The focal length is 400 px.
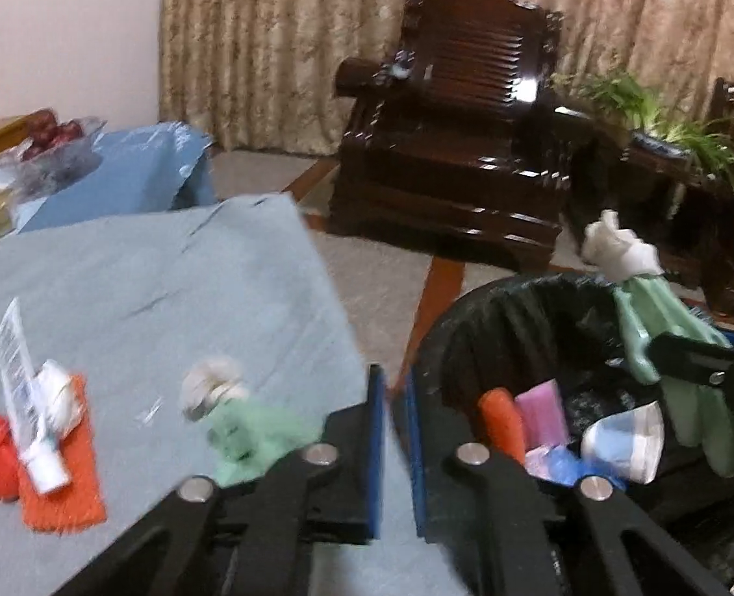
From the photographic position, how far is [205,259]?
15.97 inches

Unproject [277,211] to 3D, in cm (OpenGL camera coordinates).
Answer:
(-11.1, 10.6, -47.9)

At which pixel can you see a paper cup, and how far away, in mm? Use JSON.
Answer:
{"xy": [627, 440], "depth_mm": 313}

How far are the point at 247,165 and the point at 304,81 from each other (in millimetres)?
555

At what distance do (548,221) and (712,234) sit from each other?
84.0cm

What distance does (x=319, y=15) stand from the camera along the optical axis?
1.68 meters

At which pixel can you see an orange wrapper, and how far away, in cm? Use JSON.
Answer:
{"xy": [504, 421], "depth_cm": 29.0}

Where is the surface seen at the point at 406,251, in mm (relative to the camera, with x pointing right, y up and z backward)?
(136, 161, -1381)

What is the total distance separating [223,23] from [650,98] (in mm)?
2170

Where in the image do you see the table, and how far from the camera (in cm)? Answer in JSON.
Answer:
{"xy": [98, 297], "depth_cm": 34.9}

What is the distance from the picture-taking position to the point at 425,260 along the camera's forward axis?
52.99 inches

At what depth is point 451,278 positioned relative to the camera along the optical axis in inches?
49.97

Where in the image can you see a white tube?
(26, 395)

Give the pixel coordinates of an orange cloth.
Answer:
[76,502]

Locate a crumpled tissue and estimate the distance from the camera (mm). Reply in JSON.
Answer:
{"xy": [62, 388], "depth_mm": 213}

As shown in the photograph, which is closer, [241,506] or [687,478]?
[241,506]

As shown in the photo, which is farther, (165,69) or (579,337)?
(165,69)

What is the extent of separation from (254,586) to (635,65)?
6.941 ft

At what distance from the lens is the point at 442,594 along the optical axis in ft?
0.55

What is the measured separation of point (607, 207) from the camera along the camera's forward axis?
1276 mm

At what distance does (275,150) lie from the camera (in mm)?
2187

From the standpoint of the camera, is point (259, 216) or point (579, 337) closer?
point (579, 337)

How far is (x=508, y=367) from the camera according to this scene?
363 millimetres
